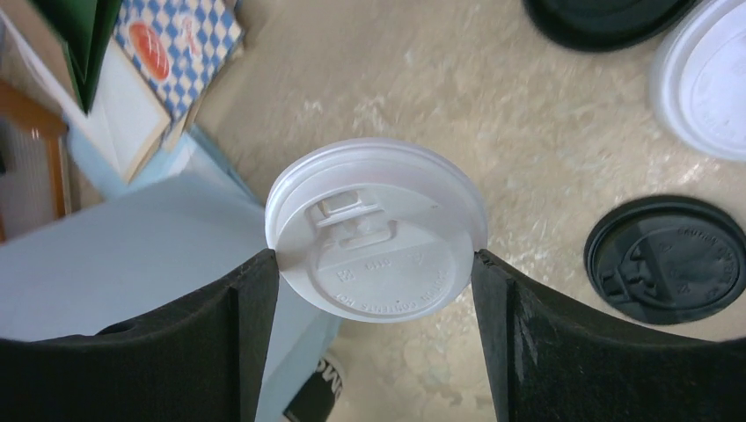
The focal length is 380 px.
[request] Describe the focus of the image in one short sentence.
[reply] The image is somewhat soft, with blur toward the left side.
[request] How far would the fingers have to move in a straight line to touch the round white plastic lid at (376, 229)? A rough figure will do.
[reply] 14 millimetres
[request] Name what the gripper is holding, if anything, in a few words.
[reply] a white plastic lid
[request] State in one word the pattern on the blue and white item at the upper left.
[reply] checkered
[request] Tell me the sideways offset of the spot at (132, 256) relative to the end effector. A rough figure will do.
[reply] left: 179 millimetres
